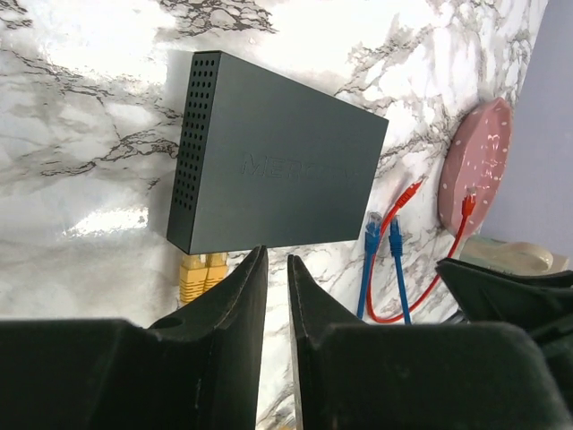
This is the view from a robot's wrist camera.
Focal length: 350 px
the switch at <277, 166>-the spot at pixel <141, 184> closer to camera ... the spot at pixel <141, 184>
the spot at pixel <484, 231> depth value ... 67.7 centimetres
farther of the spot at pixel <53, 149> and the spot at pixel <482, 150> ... the spot at pixel <482, 150>
